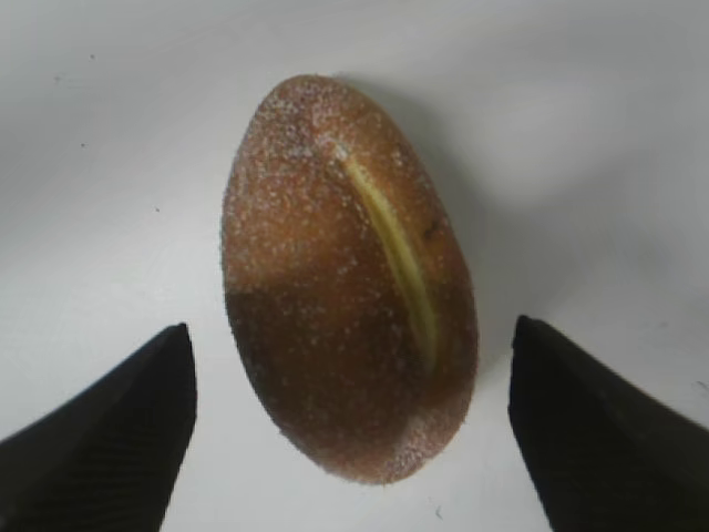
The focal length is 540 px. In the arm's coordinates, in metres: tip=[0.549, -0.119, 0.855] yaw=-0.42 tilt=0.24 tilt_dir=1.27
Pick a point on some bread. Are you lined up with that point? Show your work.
Bread: pixel (348, 293)
Spot straight below the gripper: (352, 355)
Gap right in the picture ~ -0.001 m
Gap up in the picture ~ 0.015 m
Picture right, in the arm's axes = (cos(yaw), sin(yaw)) = (cos(-0.42), sin(-0.42)) = (0.913, -0.408)
Picture up, in the arm's axes = (-sin(yaw), cos(yaw)) = (0.408, 0.913)
Move = gap right * picture right + gap up * picture up = -0.001 * (0.913, -0.408) + 0.015 * (0.408, 0.913) = (0.005, 0.014) m
New position = tip + move = (0.549, -0.119) + (0.005, 0.014) = (0.554, -0.105) m
Distance to move = sqrt(0.005**2 + 0.014**2) = 0.015 m
Lined up (within 0.02 m)? 0.015 < 0.02, so yes
